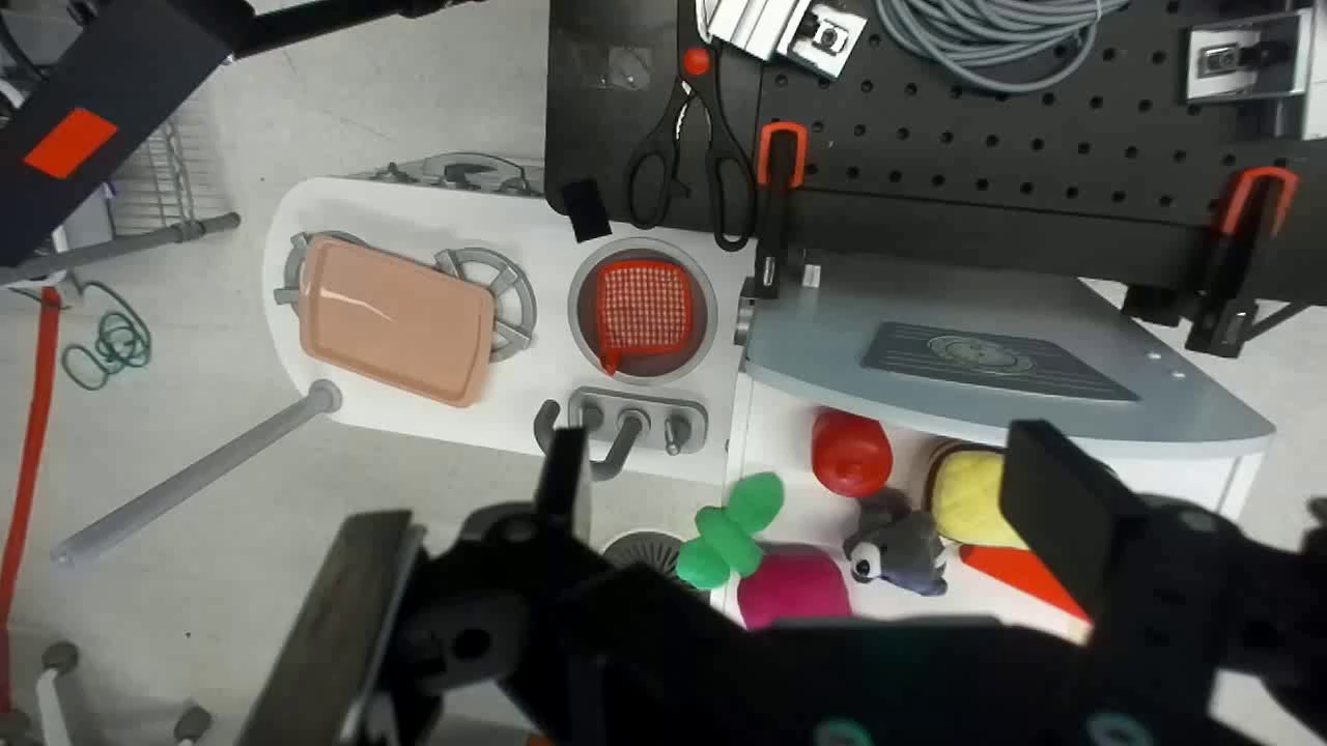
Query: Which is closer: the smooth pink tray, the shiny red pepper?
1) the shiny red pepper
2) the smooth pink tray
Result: 1)
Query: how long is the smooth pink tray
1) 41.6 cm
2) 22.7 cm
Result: 2)
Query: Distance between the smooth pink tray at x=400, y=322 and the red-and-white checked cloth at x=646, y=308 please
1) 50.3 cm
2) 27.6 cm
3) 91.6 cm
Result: 2)
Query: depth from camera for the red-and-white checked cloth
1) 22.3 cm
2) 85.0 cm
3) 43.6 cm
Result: 2)
